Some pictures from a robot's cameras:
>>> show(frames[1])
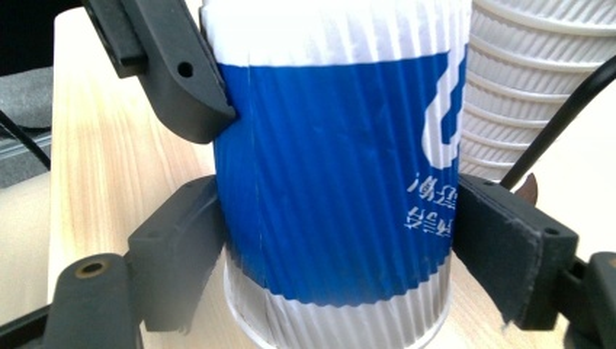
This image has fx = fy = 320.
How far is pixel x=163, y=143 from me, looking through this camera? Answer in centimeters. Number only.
26.3

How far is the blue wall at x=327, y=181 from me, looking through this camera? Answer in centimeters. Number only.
5.9

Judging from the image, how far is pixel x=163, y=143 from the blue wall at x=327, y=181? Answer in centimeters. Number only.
24.0

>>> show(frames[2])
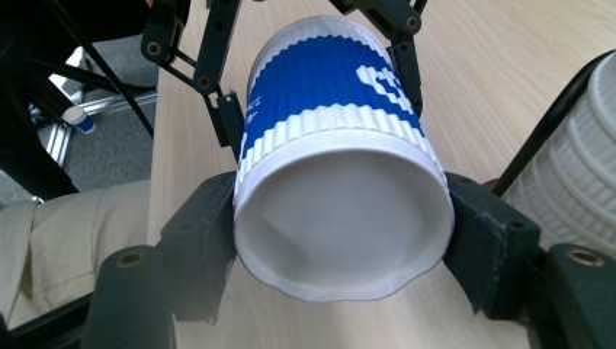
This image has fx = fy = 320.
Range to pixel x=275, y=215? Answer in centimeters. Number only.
7.5

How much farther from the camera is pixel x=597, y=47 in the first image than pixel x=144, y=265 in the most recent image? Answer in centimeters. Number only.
5.3

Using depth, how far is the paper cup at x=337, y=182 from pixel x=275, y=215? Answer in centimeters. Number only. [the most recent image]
1.7

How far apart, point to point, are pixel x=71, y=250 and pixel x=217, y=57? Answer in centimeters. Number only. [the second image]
30.7

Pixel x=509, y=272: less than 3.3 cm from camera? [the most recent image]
No.

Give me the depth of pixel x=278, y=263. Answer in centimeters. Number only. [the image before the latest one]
6.7

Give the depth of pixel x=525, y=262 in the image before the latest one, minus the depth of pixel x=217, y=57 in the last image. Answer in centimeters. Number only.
-6.4

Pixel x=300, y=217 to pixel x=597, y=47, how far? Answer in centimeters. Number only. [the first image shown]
13.4

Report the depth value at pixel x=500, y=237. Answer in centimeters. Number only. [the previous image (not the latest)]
7.4

